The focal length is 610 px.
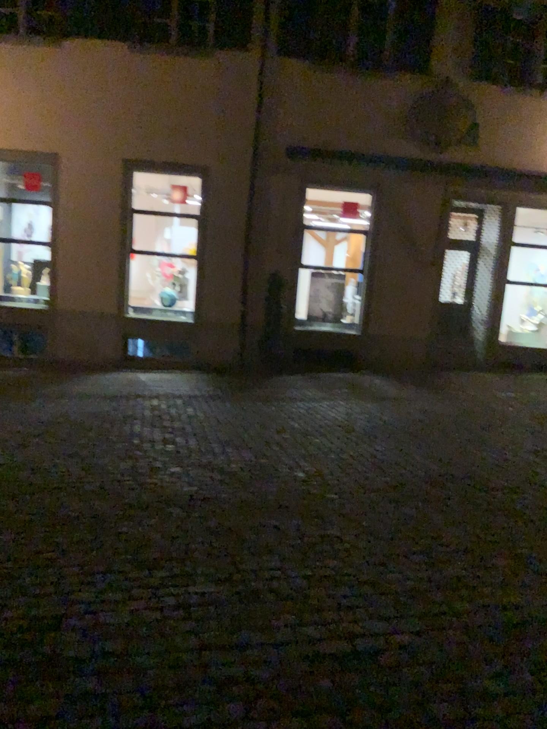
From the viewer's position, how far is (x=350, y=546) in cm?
389

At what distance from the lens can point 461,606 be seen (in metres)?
3.14

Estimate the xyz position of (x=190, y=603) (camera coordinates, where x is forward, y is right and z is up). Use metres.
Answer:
(3.11, -0.42, -1.26)

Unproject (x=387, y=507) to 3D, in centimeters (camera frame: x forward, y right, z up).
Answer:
(467, 88, -115)

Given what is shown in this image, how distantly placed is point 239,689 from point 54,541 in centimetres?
189

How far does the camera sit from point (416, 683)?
8.21 feet

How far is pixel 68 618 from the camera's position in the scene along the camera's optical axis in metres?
2.93

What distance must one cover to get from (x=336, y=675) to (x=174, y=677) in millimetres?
673

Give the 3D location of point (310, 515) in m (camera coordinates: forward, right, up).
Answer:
(4.47, 0.28, -1.16)

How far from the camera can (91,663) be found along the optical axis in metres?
2.58

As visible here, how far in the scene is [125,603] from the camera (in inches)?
121

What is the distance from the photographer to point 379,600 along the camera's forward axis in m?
3.19

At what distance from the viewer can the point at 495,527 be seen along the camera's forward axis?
170 inches

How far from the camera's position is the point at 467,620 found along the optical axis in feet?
9.83
